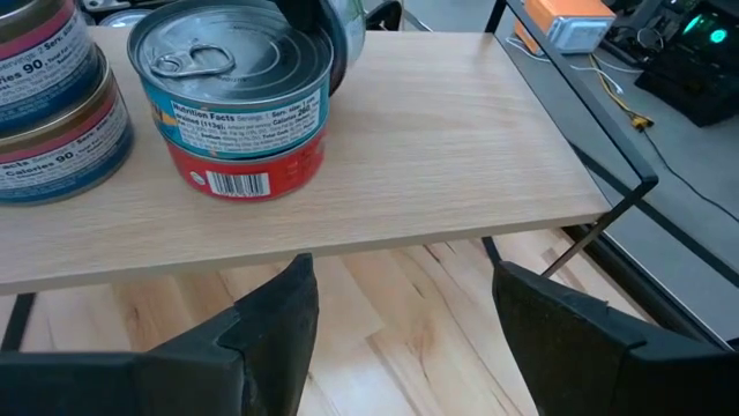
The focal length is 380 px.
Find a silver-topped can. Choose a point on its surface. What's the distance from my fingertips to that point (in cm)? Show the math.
Where the fingertips would meet: pixel (409, 273), depth: about 10.9 cm
Silver-topped can: pixel (232, 69), depth: about 15.7 cm
Forward = object depth - fingertip depth = 15.7 - 10.9 = 4.8 cm
Right of the fingertips: about -7.0 cm
Down from the fingertips: about -7.7 cm
Distance = sqrt(forward^2 + right^2 + down^2) = sqrt(4.8^2 + (-7.0)^2 + (-7.7)^2) = 11.5 cm
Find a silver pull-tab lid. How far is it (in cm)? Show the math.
Pixel: (173, 65)
Opposite edges: (150, 63), (234, 57)
Apparent size = sqrt((234 - 150)^2 + (63 - 57)^2) = 84 px
Actual size: about 3.2 cm
Distance = focal length * actual size / apparent size = 380 * 3.2 / 84 = 14.5 cm
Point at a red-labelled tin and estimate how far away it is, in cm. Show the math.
Pixel: (252, 179)
Opposite edges: (179, 172), (320, 163)
Apparent size = sqrt((320 - 179)^2 + (172 - 163)^2) = 141 px
Actual size: about 6.9 cm
Distance = focal length * actual size / apparent size = 380 * 6.9 / 141 = 18.6 cm
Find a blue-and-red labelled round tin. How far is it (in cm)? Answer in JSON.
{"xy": [62, 156], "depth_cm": 16.0}
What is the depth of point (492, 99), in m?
0.277
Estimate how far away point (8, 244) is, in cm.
16.0
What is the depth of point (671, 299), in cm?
34.9
